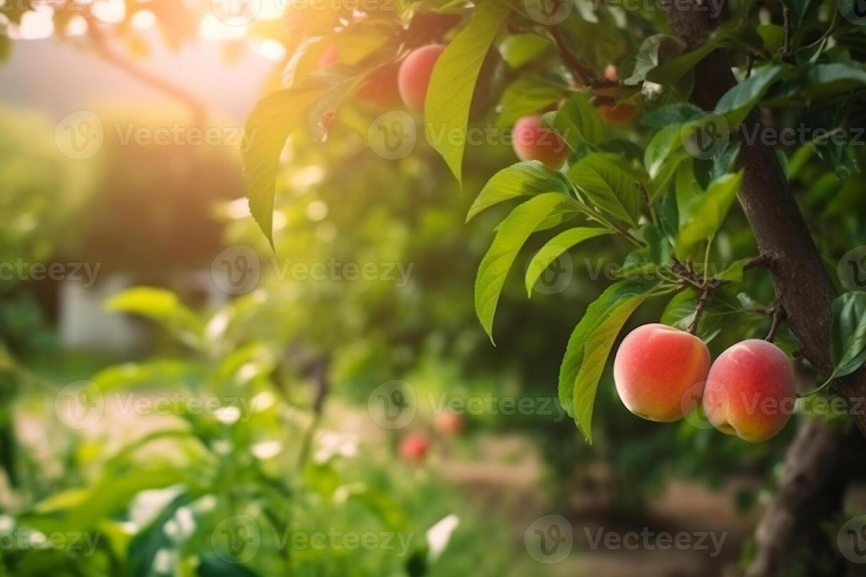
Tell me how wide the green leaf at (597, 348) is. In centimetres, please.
roughly 2.9 cm
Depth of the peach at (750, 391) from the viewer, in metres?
It's about 0.838 m away.
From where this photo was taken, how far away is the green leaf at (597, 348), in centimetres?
85.9 cm or so.
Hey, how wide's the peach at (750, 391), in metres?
0.068 m or so.
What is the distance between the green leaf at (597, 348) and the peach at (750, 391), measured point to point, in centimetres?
Estimated: 10.8 cm.
